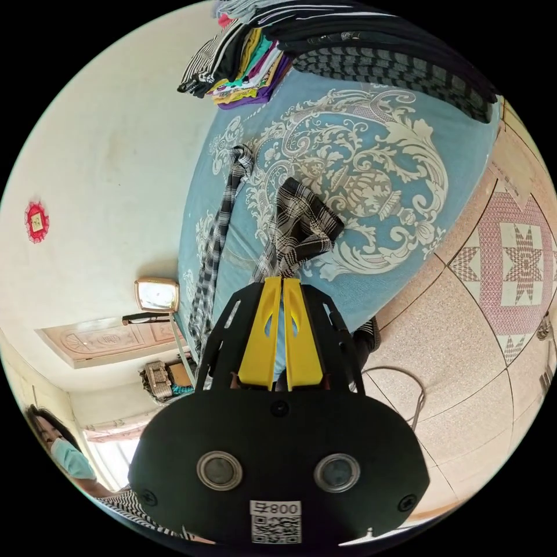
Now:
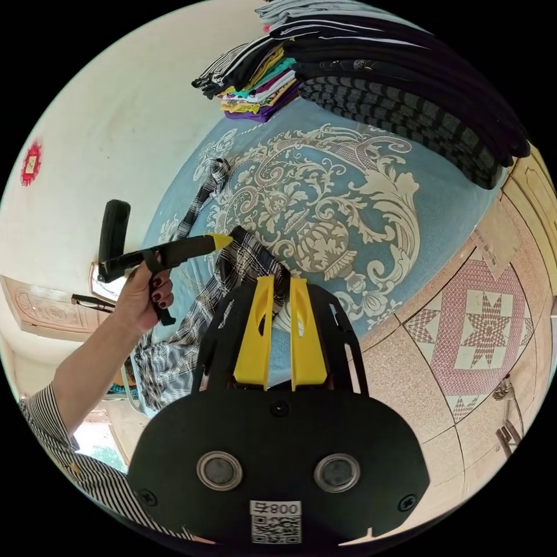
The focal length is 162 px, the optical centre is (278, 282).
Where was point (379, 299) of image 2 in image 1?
[428, 227]
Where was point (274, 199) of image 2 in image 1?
[310, 165]
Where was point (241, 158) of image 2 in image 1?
[259, 139]
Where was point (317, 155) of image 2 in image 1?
[336, 118]
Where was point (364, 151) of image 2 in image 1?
[377, 107]
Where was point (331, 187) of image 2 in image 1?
[360, 143]
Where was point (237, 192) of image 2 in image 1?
[269, 169]
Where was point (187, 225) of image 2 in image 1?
[227, 214]
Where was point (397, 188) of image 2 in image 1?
[416, 134]
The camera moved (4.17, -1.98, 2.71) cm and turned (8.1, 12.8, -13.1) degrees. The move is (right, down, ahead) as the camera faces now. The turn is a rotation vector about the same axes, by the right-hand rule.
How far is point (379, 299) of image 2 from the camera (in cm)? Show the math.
In image 1: (428, 227)
Lens distortion: too large to triangulate
Depth by eye ≈ 13.7 cm
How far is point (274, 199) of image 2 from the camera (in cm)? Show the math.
In image 1: (310, 165)
Lens distortion: too large to triangulate
Depth by eye ≈ 21.4 cm
